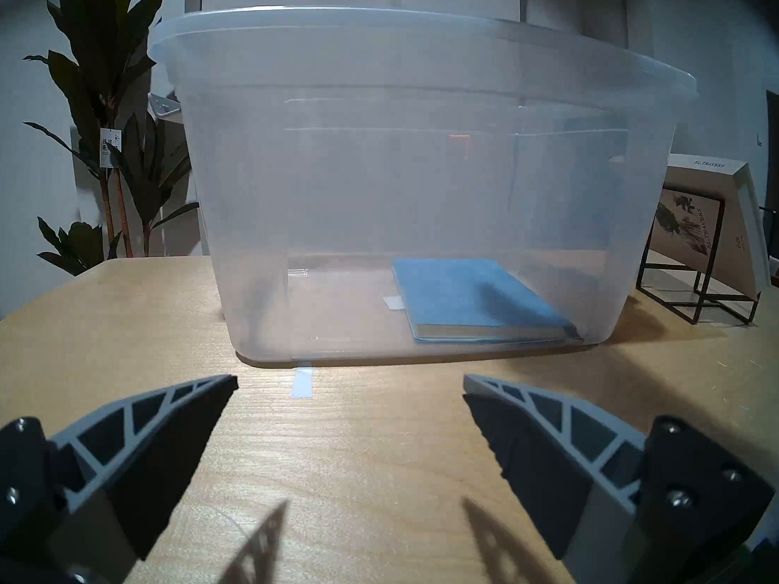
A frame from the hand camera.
Query: How far does the blue book lie from the point of view of this shot, in cm? No need to be exact. Number only.
Result: 25
Query: Before I do anything, I need to know how wide the storage box is. (Unit: cm) No need to be exact. Number only.
Result: 23
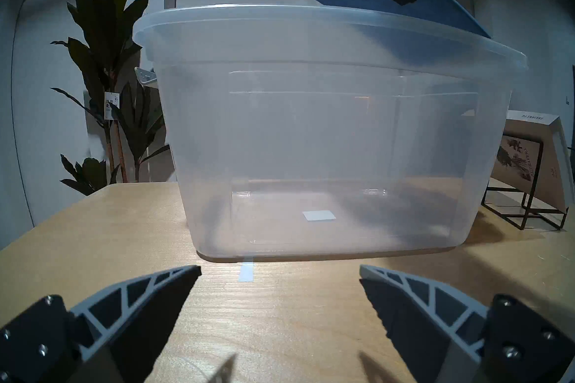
Query: How far does the empty storage box lie from the point of view of this shot, in cm? No need to be exact. Number only.
Result: 21
Query: Before I do anything, I need to know how wide the empty storage box is. (Unit: cm) No need to be exact. Number only.
Result: 24
